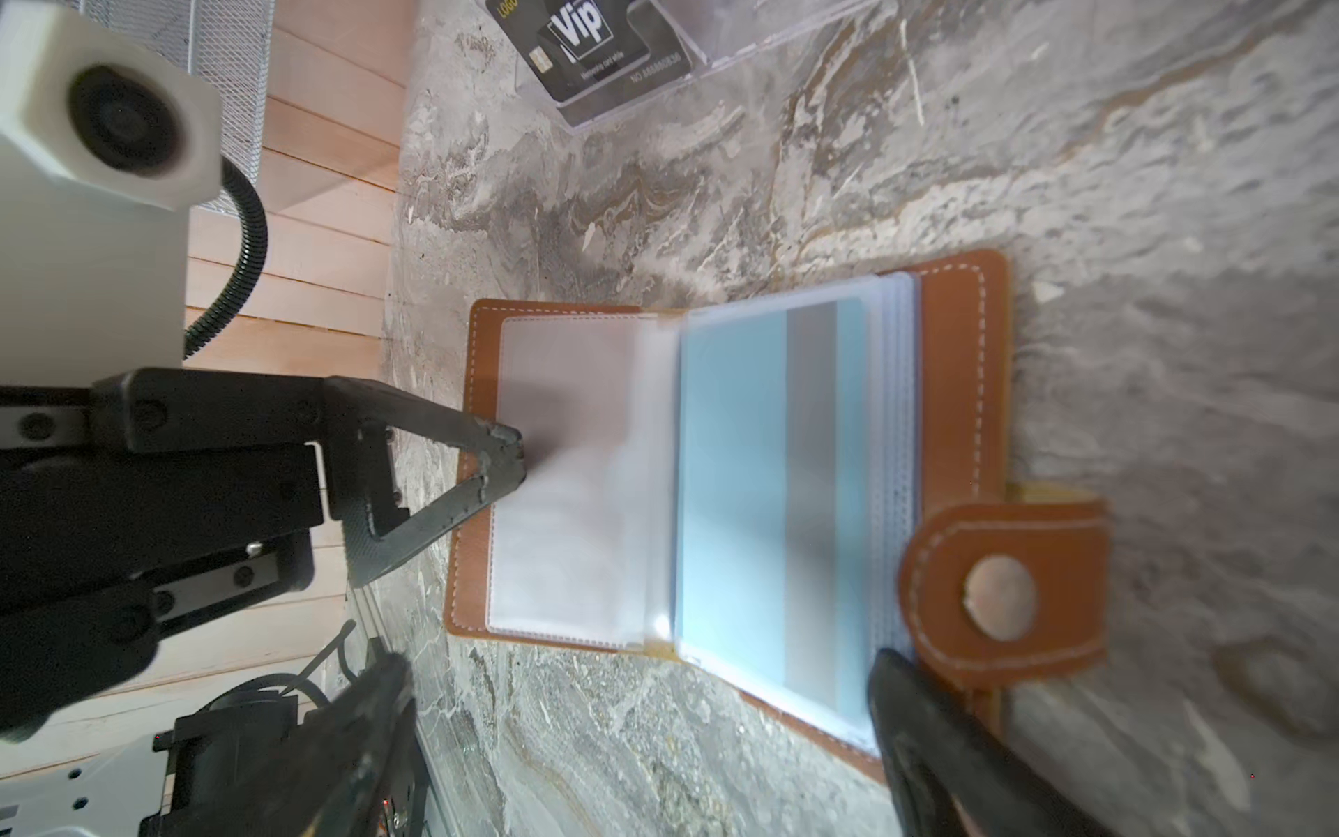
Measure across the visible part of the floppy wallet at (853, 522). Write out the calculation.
Actual size ≈ 16.0 cm
Opposite edges: (450, 562), (1100, 498)
Size in the image = √((1100 − 450)² + (562 − 498)²) = 653 px
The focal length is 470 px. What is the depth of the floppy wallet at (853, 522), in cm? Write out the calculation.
Distance = focal length × actual size ÷ size in the image = 470 × 16.0 ÷ 653 = 11.5 cm
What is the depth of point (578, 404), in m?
0.150
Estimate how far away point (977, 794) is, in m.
0.068
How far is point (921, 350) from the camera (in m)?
0.095
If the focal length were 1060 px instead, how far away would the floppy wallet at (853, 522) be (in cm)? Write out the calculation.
Distance = focal length × actual size ÷ size in the image = 1060 × 16.0 ÷ 653 = 26.0 cm
